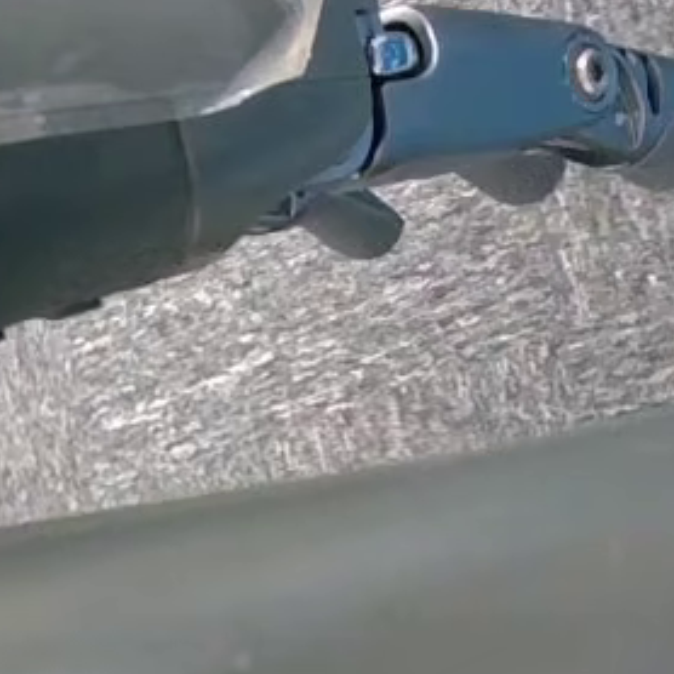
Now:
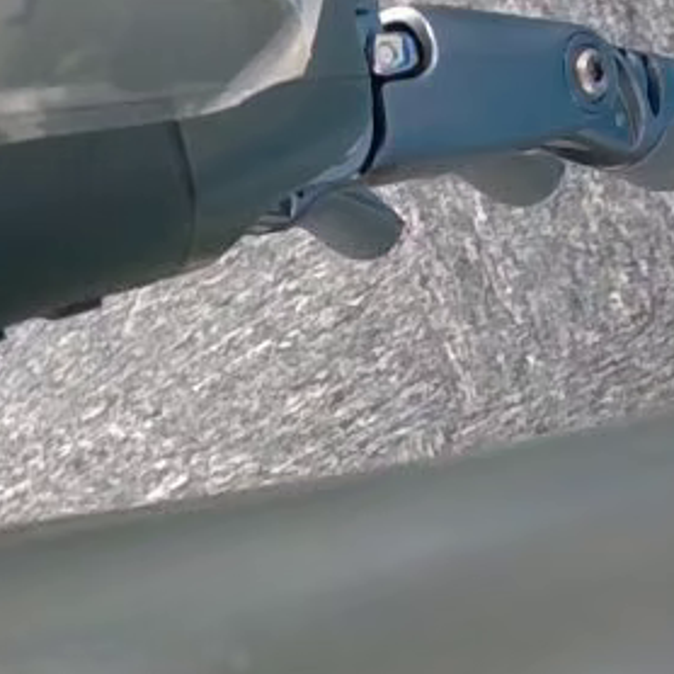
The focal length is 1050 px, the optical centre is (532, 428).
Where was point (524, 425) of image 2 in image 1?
[637, 349]
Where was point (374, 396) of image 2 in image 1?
[480, 297]
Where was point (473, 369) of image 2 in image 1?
[588, 282]
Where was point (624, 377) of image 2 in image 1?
out of view
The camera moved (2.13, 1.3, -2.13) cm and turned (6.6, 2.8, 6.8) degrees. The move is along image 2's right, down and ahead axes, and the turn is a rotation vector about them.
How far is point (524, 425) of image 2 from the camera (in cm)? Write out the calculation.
In image 1: (637, 349)
Lens distortion: small
Without the rotation = (637, 349) rotated by (-6.6, -2.8, -6.8) degrees = (582, 461)
Disparity in x = 582 - 524 = 58 px
Pixels from centre = 582 - 532 = 50 px
Depth = (focal length * move right - pixels from centre * move ahead) / disparity = (1050 * 2.13 - 50 * (-2.13)) / 58 = (2236.5 - (-106.5)) / 58 = 2343 / 58 = 40.4 cm
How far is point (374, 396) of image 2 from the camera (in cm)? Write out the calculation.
In image 1: (480, 297)
Lens distortion: small
Without the rotation = (480, 297) rotated by (-6.6, -2.8, -6.8) degrees = (421, 428)
Disparity in x = 421 - 374 = 47 px
Pixels from centre = 421 - 532 = -111 px
Depth = (focal length * move right - pixels from centre * move ahead) / disparity = (1050 * 2.13 - (-111) * (-2.13)) / 47 = (2236.5 - 236.43) / 47 = 2000.07 / 47 = 42.6 cm
